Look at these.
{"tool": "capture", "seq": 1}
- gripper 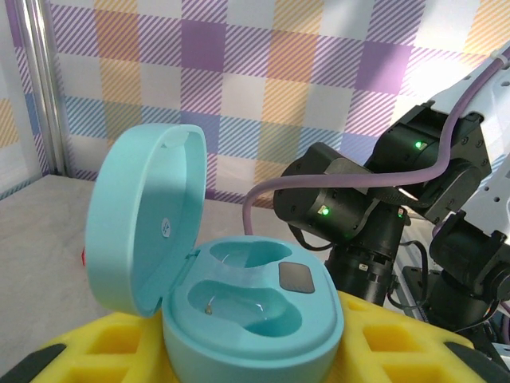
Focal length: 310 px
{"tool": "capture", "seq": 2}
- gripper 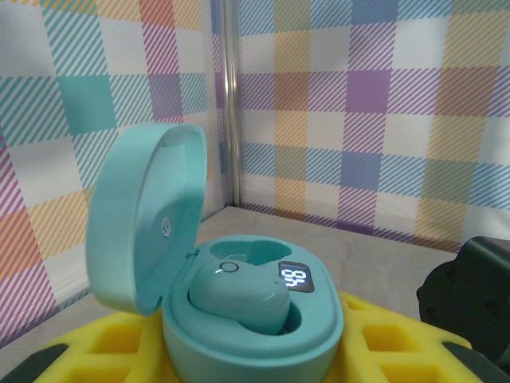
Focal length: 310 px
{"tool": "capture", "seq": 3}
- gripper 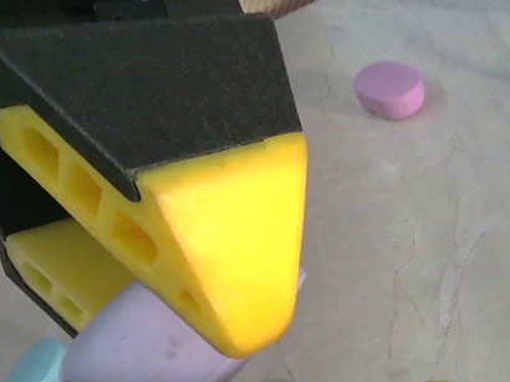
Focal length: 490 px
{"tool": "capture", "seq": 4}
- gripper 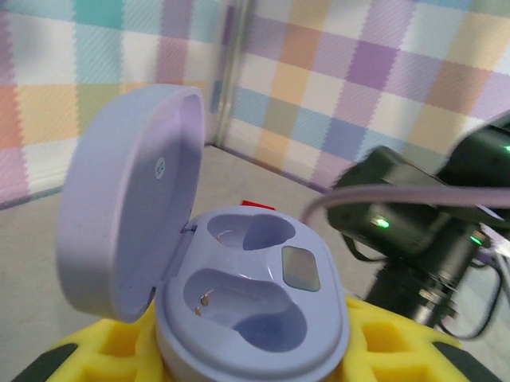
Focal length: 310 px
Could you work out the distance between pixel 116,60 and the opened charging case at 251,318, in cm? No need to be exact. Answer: approx 58 cm
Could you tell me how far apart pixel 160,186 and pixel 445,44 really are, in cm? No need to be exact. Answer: That's roughly 73 cm.
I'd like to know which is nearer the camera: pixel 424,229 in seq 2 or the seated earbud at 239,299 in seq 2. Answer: Pretty sure it's the seated earbud at 239,299 in seq 2.
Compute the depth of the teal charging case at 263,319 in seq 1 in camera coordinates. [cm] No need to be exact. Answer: The teal charging case at 263,319 in seq 1 sits about 7 cm away.
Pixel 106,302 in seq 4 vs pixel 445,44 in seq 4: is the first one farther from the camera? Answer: no
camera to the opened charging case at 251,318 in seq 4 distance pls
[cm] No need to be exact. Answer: 7 cm, roughly.
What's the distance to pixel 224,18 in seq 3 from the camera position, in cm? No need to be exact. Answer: Around 10 cm.
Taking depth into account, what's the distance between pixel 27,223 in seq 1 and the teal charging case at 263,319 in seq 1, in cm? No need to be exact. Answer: Around 60 cm.
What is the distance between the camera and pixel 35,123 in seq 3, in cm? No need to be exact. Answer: It's 8 cm away.
